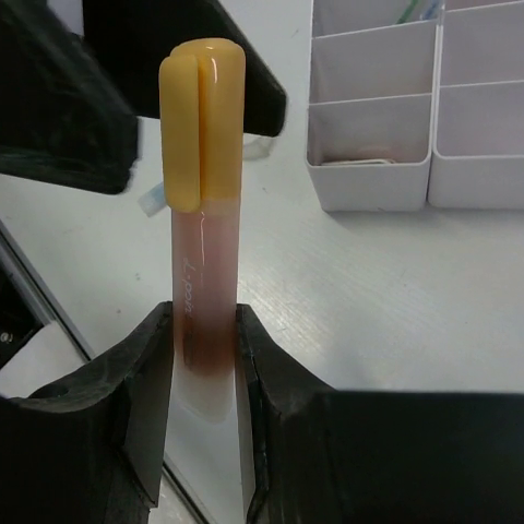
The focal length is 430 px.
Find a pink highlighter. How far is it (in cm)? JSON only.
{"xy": [203, 73], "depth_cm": 10.8}
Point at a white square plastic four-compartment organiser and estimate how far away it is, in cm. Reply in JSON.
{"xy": [438, 109], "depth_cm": 30.5}
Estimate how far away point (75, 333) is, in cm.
44.9
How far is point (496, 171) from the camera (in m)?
0.305
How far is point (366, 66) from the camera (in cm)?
35.3
